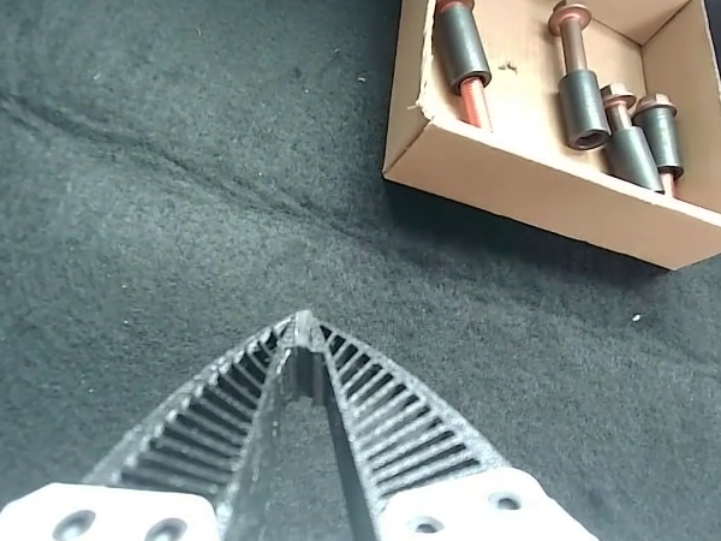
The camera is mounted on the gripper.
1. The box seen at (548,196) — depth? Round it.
Close to 20 cm.
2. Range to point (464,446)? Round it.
Looks like 9 cm.
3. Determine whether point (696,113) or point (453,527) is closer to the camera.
Point (453,527), it seems.
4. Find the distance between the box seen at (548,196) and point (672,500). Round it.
Estimated: 12 cm.
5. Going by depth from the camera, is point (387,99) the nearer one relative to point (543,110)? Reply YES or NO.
YES.
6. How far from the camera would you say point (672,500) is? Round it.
The camera is 21 cm from point (672,500).
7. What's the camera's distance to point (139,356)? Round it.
Close to 15 cm.
